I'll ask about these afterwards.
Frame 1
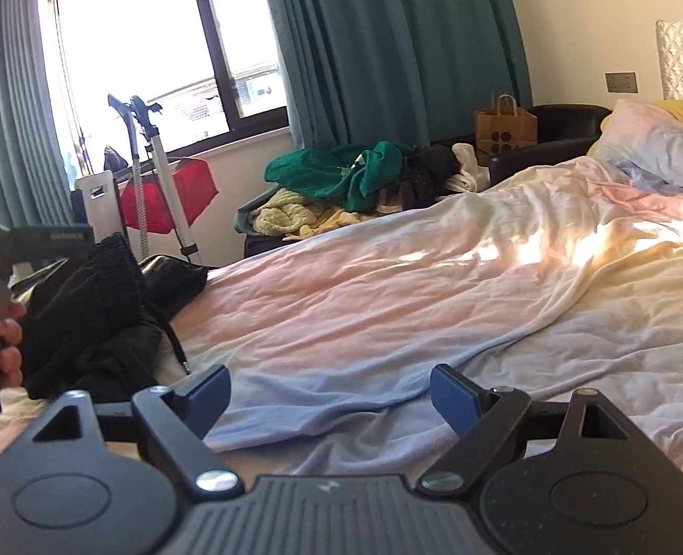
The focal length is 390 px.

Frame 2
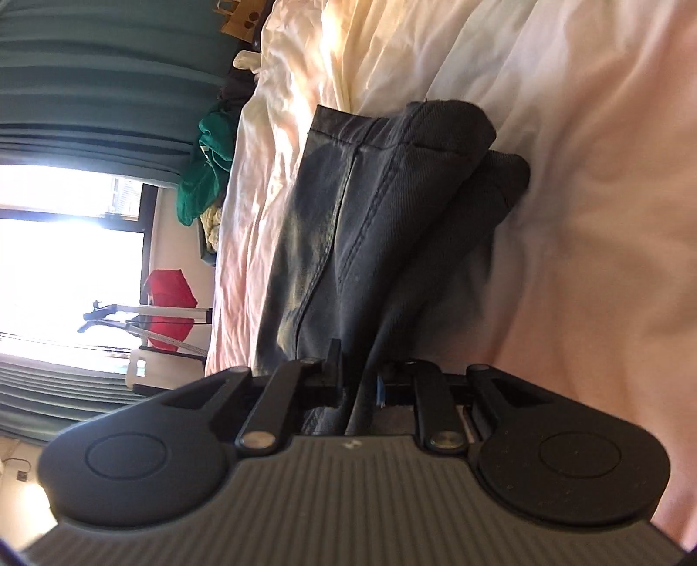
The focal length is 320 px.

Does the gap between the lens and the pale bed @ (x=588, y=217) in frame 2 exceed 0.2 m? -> No.
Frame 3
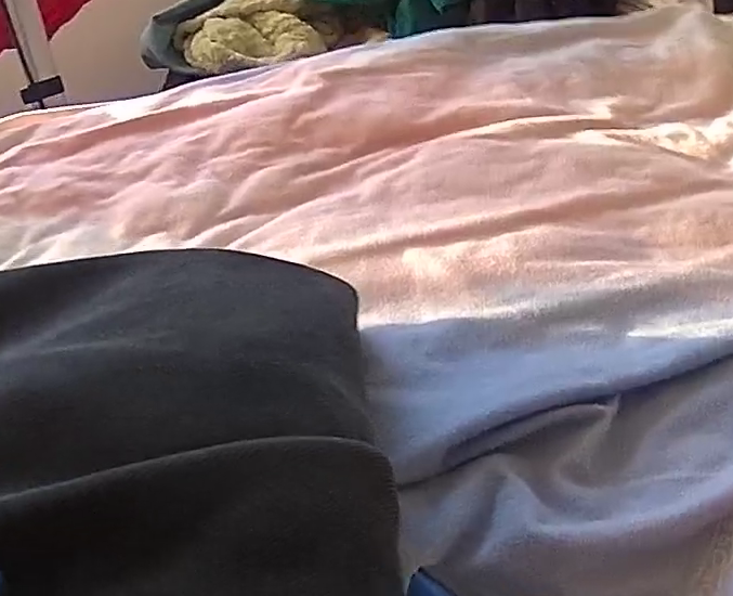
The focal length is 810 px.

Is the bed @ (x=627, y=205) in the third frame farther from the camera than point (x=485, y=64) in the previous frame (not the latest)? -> Yes.
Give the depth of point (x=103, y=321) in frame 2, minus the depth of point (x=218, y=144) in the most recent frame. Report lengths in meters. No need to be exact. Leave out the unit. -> 0.5
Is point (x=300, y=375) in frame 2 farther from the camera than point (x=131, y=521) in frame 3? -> No.
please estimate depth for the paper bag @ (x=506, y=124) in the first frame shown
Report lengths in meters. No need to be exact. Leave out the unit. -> 1.5
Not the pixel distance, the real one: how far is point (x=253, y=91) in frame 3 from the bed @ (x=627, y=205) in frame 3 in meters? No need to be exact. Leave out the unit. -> 0.3
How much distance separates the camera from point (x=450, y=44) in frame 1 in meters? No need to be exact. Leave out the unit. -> 1.6
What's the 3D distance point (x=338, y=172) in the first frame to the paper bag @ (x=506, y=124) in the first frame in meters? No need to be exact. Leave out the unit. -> 0.8
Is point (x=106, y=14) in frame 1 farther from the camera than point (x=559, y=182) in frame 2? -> Yes.
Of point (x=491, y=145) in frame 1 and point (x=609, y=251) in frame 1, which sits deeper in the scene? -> point (x=491, y=145) in frame 1
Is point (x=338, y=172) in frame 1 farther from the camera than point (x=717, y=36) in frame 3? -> Yes.
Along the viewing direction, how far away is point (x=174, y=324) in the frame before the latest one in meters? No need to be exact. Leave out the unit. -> 1.3
